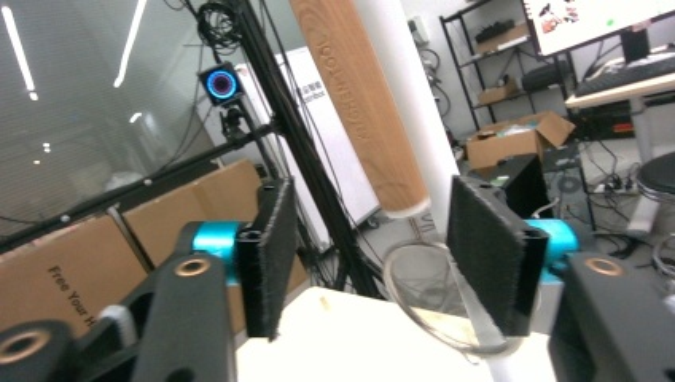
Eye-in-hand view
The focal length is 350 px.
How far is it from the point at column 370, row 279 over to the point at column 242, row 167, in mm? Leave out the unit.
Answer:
1112
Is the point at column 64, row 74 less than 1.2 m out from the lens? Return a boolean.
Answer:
False
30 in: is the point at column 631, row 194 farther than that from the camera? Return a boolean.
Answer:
True
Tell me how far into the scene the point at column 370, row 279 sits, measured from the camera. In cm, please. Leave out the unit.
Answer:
158
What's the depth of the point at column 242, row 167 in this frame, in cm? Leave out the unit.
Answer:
220
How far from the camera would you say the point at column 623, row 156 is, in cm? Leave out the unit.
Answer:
201
